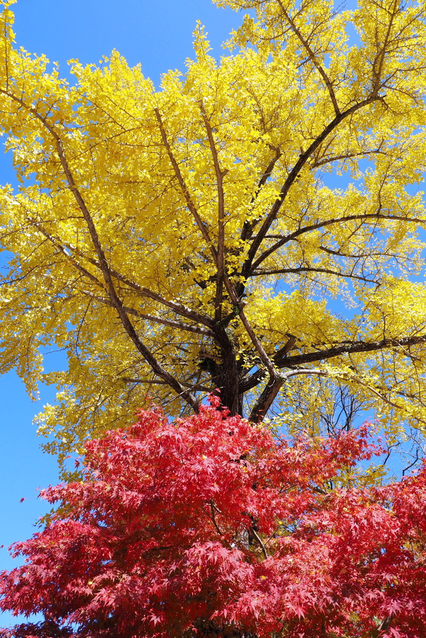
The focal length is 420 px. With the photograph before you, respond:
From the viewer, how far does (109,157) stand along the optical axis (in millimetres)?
4609

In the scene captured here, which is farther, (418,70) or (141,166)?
(418,70)

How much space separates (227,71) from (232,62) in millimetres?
289

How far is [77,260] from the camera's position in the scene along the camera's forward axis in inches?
225

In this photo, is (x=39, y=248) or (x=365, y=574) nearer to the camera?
(x=365, y=574)

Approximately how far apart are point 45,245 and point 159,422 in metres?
2.79

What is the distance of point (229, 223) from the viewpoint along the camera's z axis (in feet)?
16.6

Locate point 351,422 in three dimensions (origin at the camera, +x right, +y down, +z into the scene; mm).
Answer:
(4506, 3360, 13617)

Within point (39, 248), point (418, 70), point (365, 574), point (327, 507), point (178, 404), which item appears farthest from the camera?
point (178, 404)

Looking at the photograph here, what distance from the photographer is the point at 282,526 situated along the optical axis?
17.8 feet

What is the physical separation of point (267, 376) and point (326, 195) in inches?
193

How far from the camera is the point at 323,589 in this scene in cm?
329

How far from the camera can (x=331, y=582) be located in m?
3.38

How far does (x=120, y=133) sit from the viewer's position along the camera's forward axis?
4527 mm

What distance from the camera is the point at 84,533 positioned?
4066mm

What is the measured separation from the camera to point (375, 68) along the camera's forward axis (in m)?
6.87

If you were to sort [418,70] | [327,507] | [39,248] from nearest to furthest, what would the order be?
[327,507], [39,248], [418,70]

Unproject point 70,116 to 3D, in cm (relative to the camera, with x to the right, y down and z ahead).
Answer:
(-143, -205, 421)

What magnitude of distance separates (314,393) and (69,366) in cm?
829

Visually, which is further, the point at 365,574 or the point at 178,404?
the point at 178,404

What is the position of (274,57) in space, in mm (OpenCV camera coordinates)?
(1140, -4843, 7727)

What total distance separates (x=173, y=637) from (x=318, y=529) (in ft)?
5.47

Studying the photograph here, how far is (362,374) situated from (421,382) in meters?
1.60
